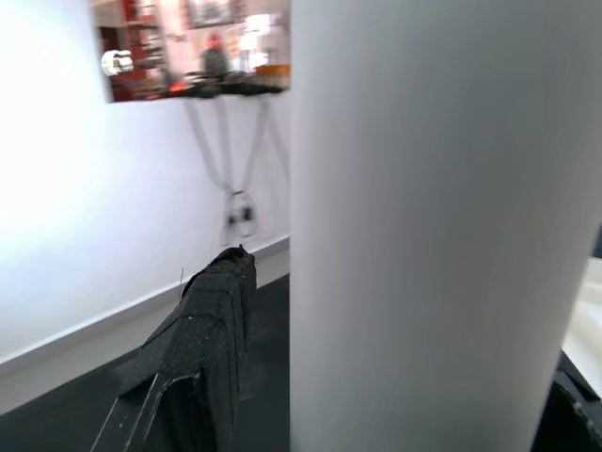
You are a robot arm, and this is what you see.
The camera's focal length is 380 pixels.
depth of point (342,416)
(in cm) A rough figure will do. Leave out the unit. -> 7
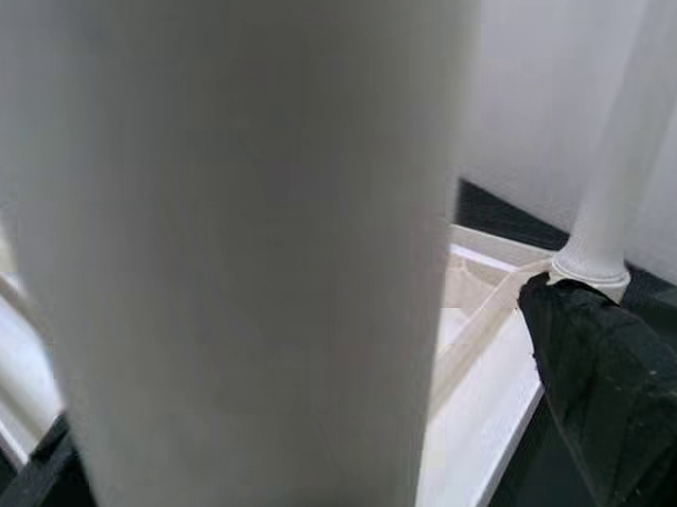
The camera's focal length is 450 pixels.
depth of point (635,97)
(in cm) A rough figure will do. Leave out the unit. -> 31
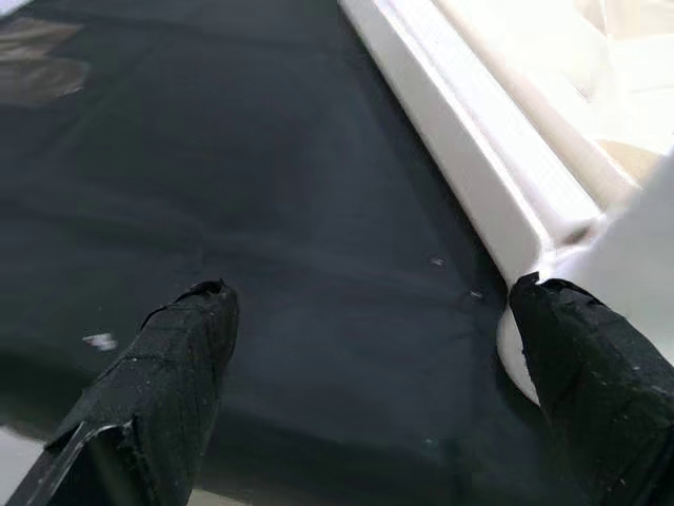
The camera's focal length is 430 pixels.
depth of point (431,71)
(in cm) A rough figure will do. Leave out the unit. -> 23
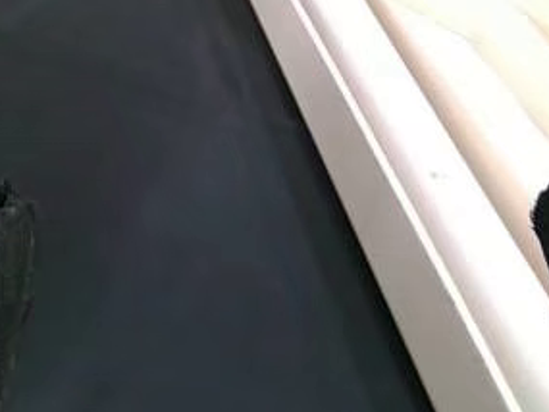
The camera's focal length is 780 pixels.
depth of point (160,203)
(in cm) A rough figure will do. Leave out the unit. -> 29
